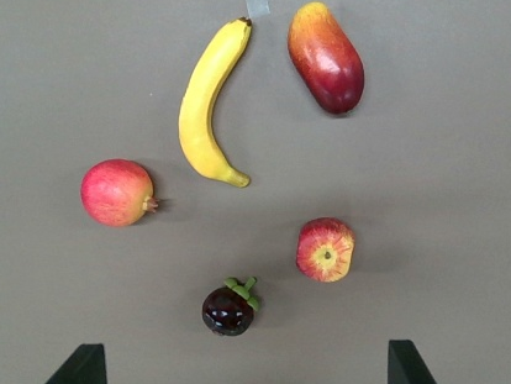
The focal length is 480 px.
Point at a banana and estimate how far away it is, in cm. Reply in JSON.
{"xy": [225, 48], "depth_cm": 51.2}
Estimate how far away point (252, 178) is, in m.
0.573
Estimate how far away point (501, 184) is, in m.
0.551
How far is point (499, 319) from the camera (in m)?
0.579
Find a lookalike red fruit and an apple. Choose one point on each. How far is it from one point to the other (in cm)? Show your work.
Lookalike red fruit: at (119, 185), depth: about 52.1 cm
Apple: at (327, 240), depth: about 51.9 cm
Difference in the image plane: about 23.4 cm
Depth difference = 52.1 - 51.9 = 0.2 cm
Straight-line distance = sqrt(difference in the image plane^2 + depth difference^2) = sqrt(23.4^2 + 0.2^2) = 23.4 cm
